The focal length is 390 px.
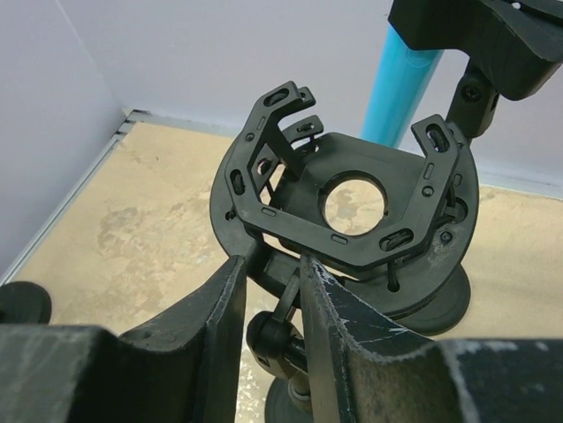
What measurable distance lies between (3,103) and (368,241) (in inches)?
23.12

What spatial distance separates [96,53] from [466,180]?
0.65 m

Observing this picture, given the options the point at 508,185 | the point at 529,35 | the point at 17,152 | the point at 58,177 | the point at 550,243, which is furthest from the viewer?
the point at 58,177

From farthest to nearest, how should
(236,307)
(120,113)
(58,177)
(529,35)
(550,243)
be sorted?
(120,113) > (58,177) > (550,243) > (529,35) > (236,307)

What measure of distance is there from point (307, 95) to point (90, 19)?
0.54 metres

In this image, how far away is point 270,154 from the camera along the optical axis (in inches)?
6.82

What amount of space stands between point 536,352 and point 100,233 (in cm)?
58.0

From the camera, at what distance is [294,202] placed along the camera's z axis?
0.18 metres

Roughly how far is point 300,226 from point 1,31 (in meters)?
0.57

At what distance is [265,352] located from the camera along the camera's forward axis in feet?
0.48

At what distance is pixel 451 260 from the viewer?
5.59 inches

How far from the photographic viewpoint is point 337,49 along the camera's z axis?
1.495ft

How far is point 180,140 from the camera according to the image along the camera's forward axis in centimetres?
62.5

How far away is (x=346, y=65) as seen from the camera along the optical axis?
467 mm

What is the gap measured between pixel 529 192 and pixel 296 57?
0.33 meters

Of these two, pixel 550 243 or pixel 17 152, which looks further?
pixel 17 152

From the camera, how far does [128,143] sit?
641mm

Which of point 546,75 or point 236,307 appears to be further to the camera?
point 546,75

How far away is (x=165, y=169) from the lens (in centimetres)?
59.3

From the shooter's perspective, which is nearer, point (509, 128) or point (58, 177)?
point (509, 128)

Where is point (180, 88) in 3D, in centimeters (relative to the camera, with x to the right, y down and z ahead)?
(-16.2, -19.8, 61.4)

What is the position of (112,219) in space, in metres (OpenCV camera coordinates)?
(-0.246, 0.011, 0.552)

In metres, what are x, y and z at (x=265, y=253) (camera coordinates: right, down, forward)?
(-0.007, 0.017, 0.157)
